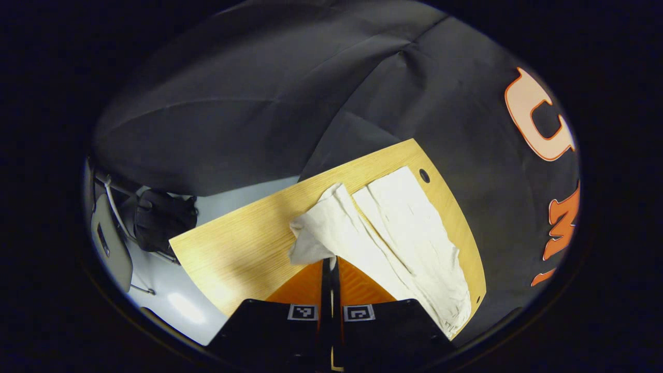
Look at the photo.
which is nearer, point x=465, y=131 or point x=219, y=240
[A] point x=465, y=131
[B] point x=219, y=240
=> [B] point x=219, y=240
Distance of point x=382, y=116 from the lens?
[A] 529 mm
[B] 265 mm
=> [A] 529 mm
What depth does the camera see point x=461, y=157 at?
[A] 104 mm
[B] 460 mm
[C] 218 mm
[D] 49 mm
=> [B] 460 mm
camera to point x=264, y=144 distance pls
[A] 1856 mm
[B] 3372 mm
[C] 1022 mm
[D] 563 mm
=> [D] 563 mm
Depth comparison between point x=215, y=229 and point x=403, y=232: which is farther?
[A] point x=403, y=232
[B] point x=215, y=229
=> [A] point x=403, y=232
